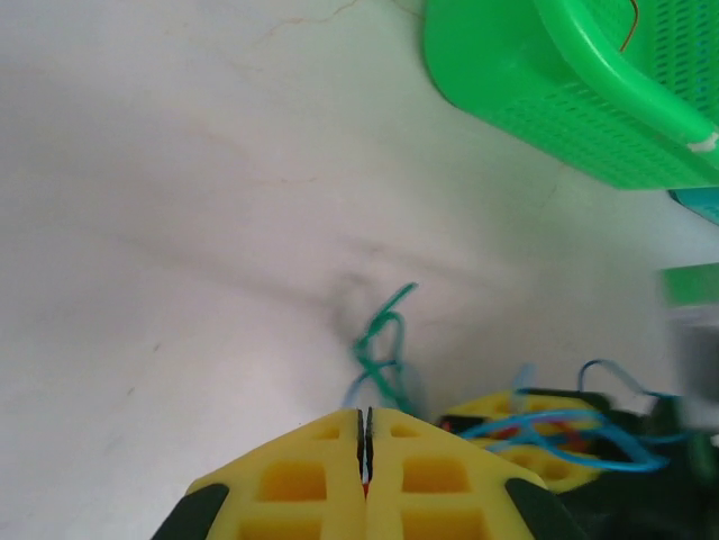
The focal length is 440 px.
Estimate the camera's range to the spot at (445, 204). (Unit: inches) Depth: 9.0 in.
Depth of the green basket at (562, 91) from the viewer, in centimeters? 18.4 cm from the camera.
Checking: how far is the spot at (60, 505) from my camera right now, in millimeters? The spot at (60, 505) sits about 137 mm away.
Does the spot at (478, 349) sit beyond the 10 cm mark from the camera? Yep.
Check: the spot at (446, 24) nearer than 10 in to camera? Yep.
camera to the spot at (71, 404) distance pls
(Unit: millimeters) It's about 141 mm away.
